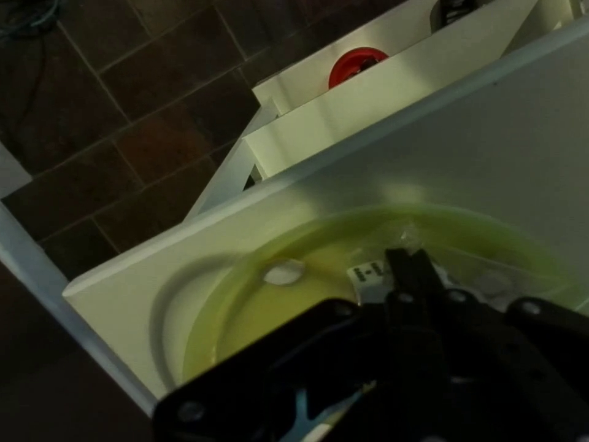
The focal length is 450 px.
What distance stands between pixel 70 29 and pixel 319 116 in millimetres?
749

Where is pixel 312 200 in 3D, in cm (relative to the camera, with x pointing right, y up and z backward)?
(0.8, 0.8, -18.5)

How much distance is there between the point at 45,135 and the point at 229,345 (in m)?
1.066

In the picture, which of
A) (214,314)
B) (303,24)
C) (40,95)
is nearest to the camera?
(214,314)

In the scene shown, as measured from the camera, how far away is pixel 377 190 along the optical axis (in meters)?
0.181

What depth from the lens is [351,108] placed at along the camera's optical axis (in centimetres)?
50.9

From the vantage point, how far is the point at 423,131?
0.170 metres

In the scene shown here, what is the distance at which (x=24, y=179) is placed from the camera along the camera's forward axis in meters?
1.115

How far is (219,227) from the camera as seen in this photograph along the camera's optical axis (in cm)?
19.2

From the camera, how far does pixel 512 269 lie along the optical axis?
18.4cm

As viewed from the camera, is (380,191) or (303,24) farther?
(303,24)

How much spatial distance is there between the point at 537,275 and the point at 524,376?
0.114m

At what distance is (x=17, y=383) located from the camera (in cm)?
87.9

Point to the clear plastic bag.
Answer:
(496, 272)

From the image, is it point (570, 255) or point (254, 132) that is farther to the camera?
point (254, 132)

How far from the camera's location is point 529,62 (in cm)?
15.8

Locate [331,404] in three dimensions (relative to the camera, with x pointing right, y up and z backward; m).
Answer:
(0.010, -0.048, -0.117)
